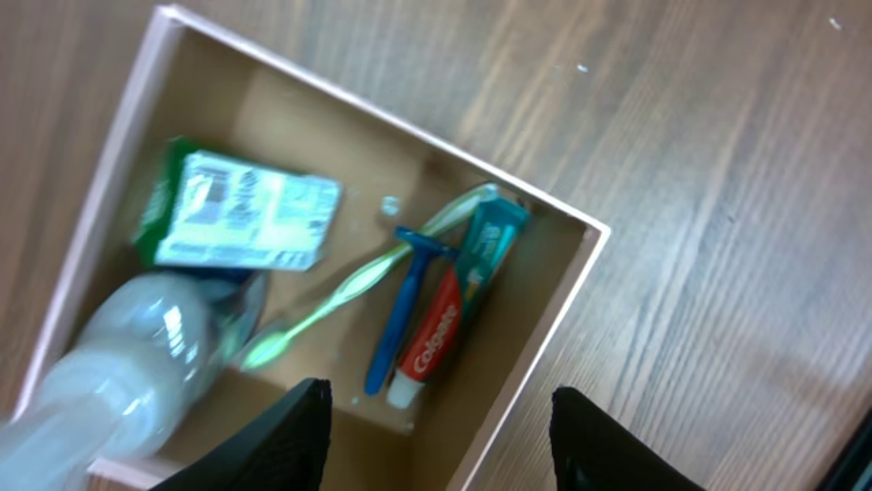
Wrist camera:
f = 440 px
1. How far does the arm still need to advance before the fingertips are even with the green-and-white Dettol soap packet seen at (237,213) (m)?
Approximately 0.121 m.
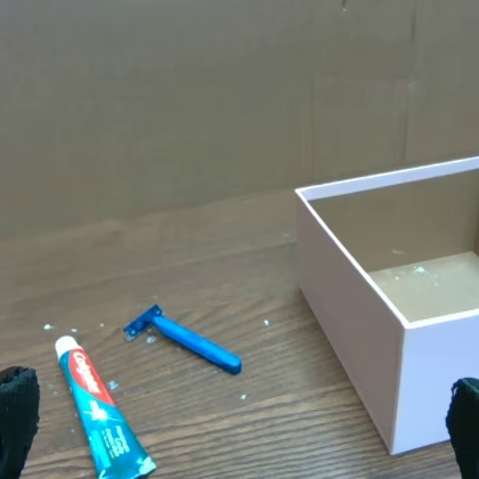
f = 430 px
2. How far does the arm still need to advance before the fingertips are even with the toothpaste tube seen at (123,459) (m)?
Approximately 0.108 m.
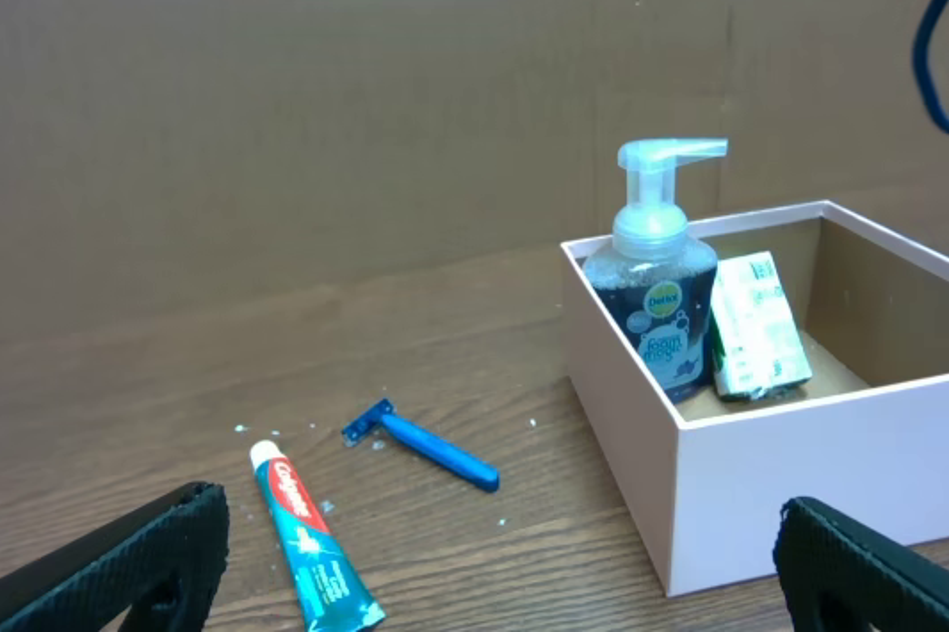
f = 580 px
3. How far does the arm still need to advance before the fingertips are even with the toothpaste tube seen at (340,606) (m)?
Approximately 0.109 m.
